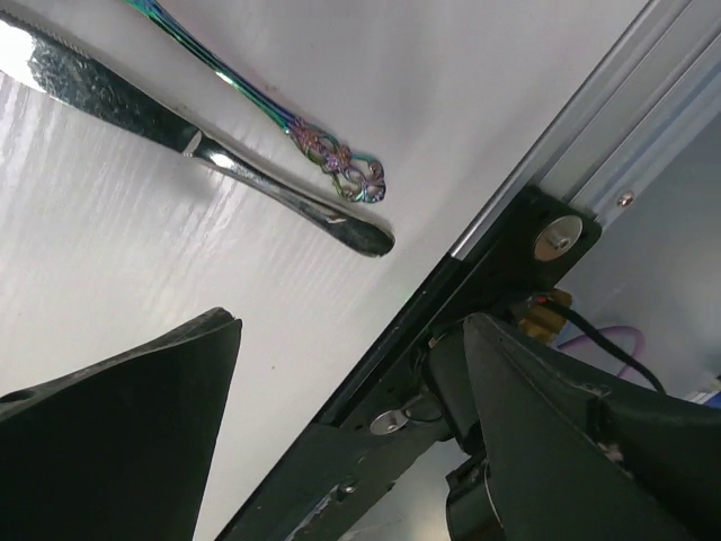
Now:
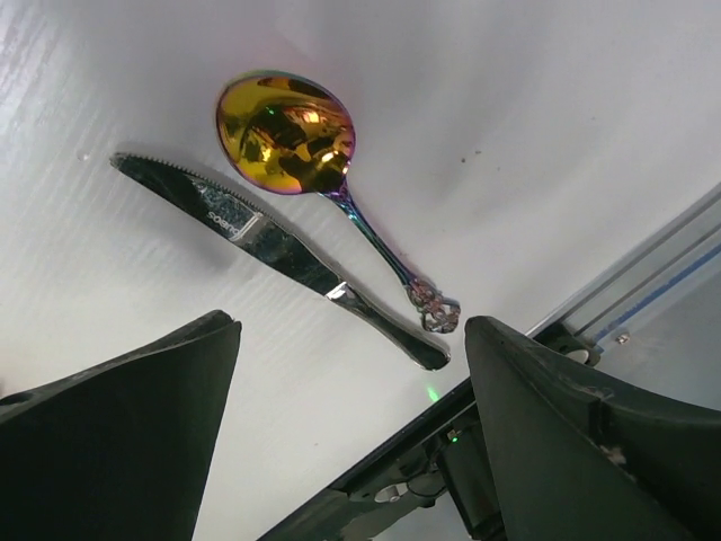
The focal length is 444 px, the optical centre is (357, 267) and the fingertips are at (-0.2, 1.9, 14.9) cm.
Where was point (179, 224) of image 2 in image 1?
out of view
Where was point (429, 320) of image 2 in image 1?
[346, 186]
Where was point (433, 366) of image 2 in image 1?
[375, 251]
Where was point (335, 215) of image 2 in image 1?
[141, 27]
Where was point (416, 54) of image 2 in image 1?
out of view
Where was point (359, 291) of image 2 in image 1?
[227, 145]
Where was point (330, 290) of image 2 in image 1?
[183, 142]
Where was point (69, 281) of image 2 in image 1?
out of view
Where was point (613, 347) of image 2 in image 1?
[616, 215]
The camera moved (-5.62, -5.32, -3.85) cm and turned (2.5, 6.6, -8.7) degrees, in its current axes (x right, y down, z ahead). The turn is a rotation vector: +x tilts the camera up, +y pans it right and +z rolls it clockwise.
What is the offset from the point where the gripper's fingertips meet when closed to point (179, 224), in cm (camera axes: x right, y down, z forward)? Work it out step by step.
Match in image 1: out of view, so can't triangulate
Depth ~ 14.1 cm
Right of the camera = (x - centre x) * depth / focal length = (179 - 357) * 14.1 / 444 = -5.7 cm
Down from the camera = (y - centre y) * depth / focal length = (224 - 267) * 14.1 / 444 = -1.4 cm
Offset = (right, down, depth) - fingertips = (-5.7, -1.4, 14.1) - (-0.2, 1.9, 14.9) = (-5.5, -3.3, -0.8) cm
Would closing now pinch that exact spot? no
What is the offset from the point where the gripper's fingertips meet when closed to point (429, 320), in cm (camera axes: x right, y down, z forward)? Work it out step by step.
Match in image 1: (346, 186)
Lens distortion: small
With the camera's turn undone = (346, 186) rotated by (-2.5, -6.6, 8.7) degrees = (306, 201)
Shift in x = 306 - 429 = -123 px
Pixels from centre = 306 - 357 = -51 px
Depth = (focal length * move right - pixels from centre * move ahead) / shift = (444 * (-5.62) - (-51) * (-3.85)) / (-123) = (-2495.28 - 196.35) / (-123) = -2691.63 / (-123) = 21.9 cm
Right of the camera = (x - centre x) * depth / focal length = (429 - 357) * 21.9 / 444 = 3.6 cm
Down from the camera = (y - centre y) * depth / focal length = (320 - 267) * 21.9 / 444 = 2.6 cm
Offset = (right, down, depth) - fingertips = (3.6, 2.6, 21.9) - (-0.2, 1.9, 14.9) = (3.8, 0.7, 7.0) cm
Would closing now pinch that exact spot? no
